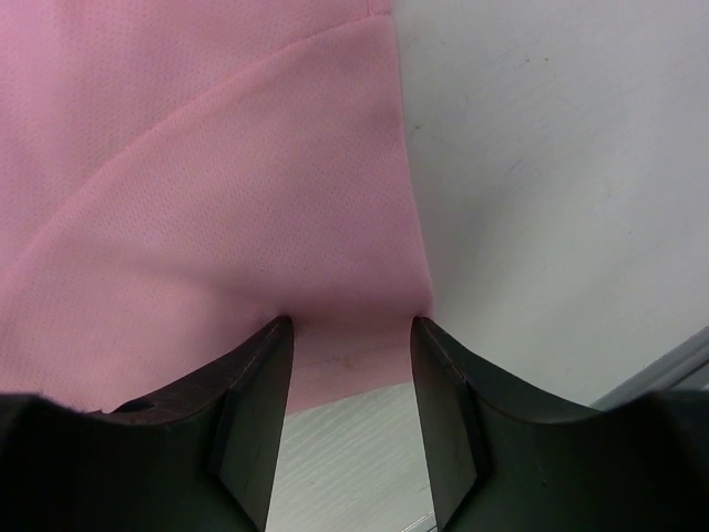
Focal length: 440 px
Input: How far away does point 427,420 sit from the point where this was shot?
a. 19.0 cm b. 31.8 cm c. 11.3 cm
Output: c
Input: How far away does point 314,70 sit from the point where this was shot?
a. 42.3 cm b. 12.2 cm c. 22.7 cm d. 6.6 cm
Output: b
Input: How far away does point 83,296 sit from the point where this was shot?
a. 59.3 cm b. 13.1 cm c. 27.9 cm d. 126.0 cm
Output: b
